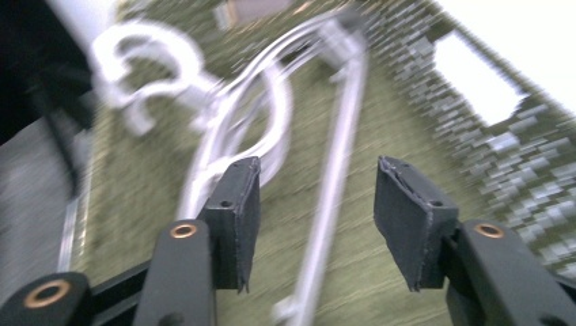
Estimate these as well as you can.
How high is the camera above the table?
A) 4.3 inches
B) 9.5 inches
B

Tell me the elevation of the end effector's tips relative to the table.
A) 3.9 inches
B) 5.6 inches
B

